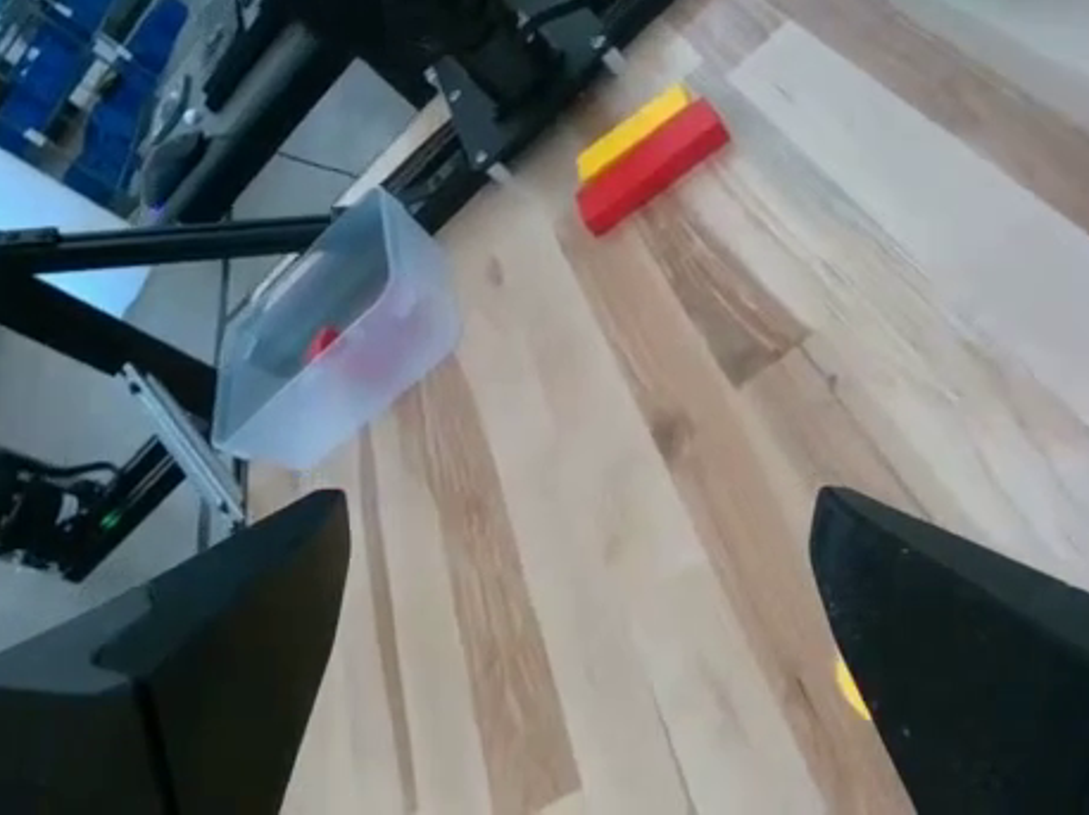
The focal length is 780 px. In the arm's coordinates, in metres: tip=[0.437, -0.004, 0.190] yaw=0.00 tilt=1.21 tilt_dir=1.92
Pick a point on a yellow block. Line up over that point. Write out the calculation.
Yellow block: pixel (674, 100)
Going straight down, the gripper lands at: (1014, 785)
Gap right in the picture ≈ -0.027 m
Gap up in the picture ≈ 0.354 m
Picture right, in the arm's axes = (cos(yaw), sin(yaw)) = (cos(0.00), sin(0.00)) = (1.000, 0.000)
Picture up, in the arm's axes = (-sin(yaw), cos(yaw)) = (0.000, 1.000)
Move = gap right × picture right + gap up × picture up = -0.027 × (1.000, 0.000) + 0.354 × (0.000, 1.000) = (-0.027, 0.354) m
Goal = tip + move = (0.437, -0.004) + (-0.027, 0.354) = (0.410, 0.350) m
Length of the move = √((-0.027)² + 0.354²) = 0.355 m
Lined up before the move (within 0.02 m)? 0.355 ≥ 0.02, so no
